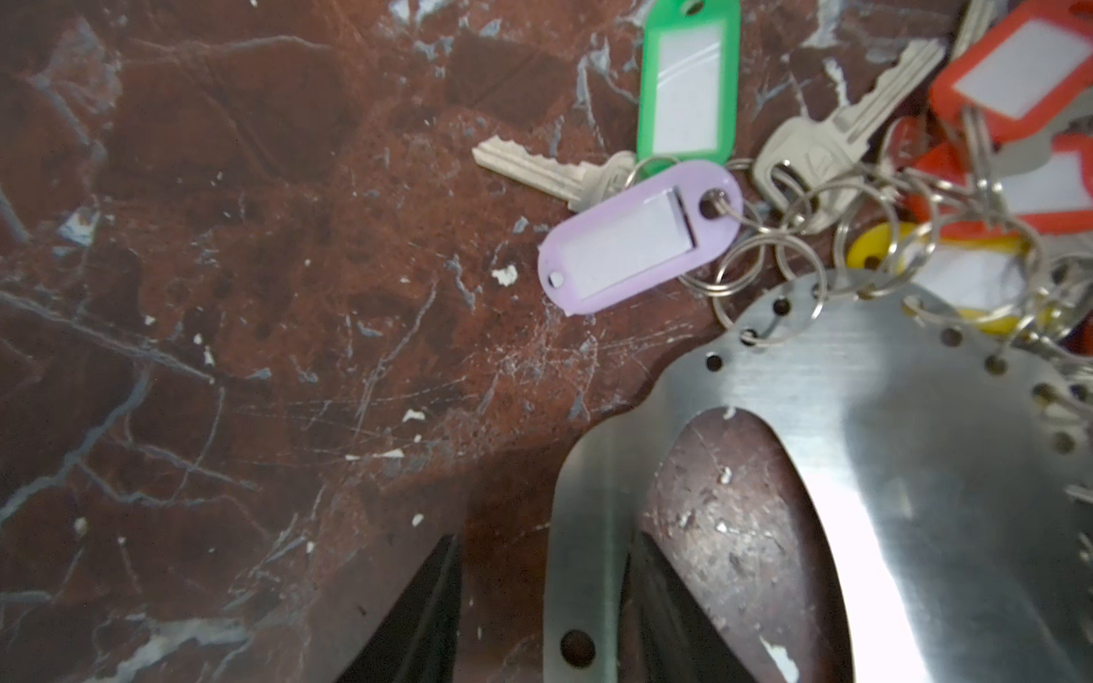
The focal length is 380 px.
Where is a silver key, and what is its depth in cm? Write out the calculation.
Position in the image: (582, 183)
Endpoints: (486, 168), (623, 184)
Size in pixels = sqrt((623 - 486)^2 + (184 - 168)^2) = 138 px
Real size ≈ 3.6 cm
Distance = focal length * real size / size in pixels = 380 * 3.6 / 138 = 9.9 cm
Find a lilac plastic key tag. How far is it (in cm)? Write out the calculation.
Position in the image: (643, 238)
Endpoints: (543, 288), (739, 189)
Size in pixels = sqrt((739 - 543)^2 + (288 - 189)^2) = 220 px
Real size ≈ 4.9 cm
Distance = focal length * real size / size in pixels = 380 * 4.9 / 220 = 8.5 cm
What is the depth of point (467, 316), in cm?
10.1
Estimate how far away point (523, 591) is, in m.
0.100
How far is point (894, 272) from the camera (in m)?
0.091
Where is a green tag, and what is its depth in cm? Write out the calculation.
Position in the image: (692, 29)
Endpoints: (642, 77), (737, 82)
Size in pixels = sqrt((737 - 642)^2 + (82 - 77)^2) = 95 px
Real size ≈ 2.3 cm
Distance = focal length * real size / size in pixels = 380 * 2.3 / 95 = 9.2 cm
